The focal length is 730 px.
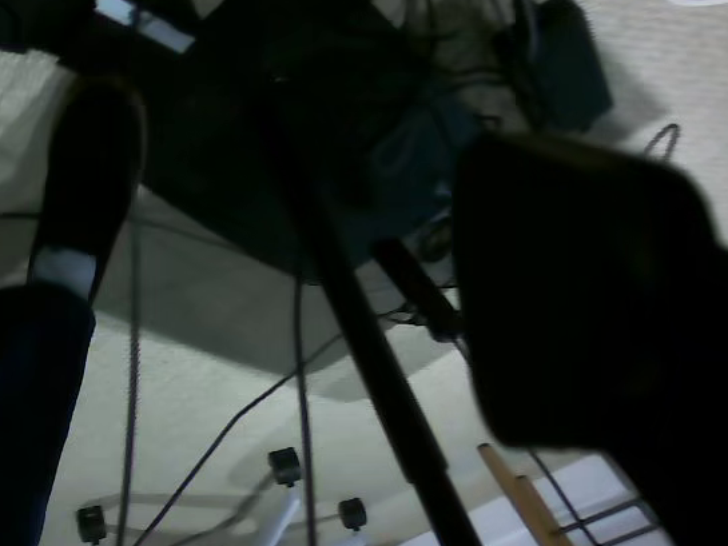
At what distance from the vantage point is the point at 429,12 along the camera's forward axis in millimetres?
687

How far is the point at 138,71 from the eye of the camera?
1.981 ft

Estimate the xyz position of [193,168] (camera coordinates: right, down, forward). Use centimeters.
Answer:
(-17.2, -10.5, 71.2)

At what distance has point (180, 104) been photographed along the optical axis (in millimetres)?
648

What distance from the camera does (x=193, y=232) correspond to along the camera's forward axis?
2.565ft

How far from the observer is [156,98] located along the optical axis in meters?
0.633

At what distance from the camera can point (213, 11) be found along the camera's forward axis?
59.4 cm

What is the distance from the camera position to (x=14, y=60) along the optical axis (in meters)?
0.549

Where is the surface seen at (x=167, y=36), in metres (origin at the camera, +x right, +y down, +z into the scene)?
(-0.166, -0.201, 0.592)

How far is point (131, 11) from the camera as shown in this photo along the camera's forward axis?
0.562 m

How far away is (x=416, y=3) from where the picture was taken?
67.3 centimetres
